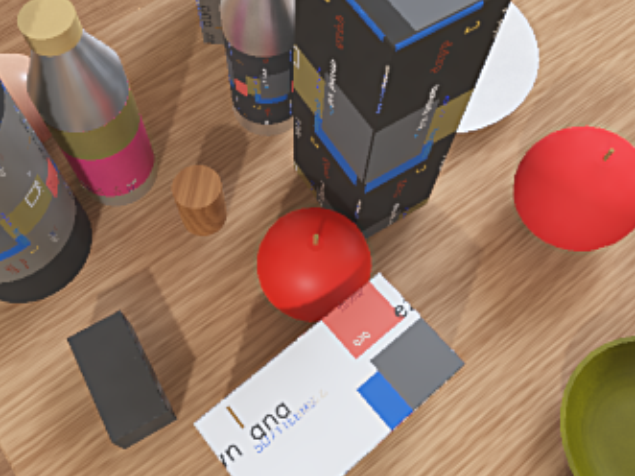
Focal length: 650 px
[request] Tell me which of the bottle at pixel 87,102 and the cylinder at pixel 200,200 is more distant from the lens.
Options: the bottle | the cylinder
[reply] the cylinder
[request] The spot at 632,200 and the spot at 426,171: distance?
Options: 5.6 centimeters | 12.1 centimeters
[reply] 12.1 centimeters
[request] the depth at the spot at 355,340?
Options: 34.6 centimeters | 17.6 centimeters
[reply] 34.6 centimeters
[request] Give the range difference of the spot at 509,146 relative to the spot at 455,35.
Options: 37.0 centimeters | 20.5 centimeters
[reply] 20.5 centimeters
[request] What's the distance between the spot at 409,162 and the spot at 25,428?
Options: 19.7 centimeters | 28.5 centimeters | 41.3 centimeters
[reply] 28.5 centimeters
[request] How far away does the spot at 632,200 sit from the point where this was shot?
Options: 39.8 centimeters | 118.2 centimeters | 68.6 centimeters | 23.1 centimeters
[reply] 39.8 centimeters
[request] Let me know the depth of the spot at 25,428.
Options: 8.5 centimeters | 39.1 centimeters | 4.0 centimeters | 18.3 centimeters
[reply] 39.1 centimeters
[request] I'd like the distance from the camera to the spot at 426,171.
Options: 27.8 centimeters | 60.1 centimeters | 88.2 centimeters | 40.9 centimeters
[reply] 40.9 centimeters
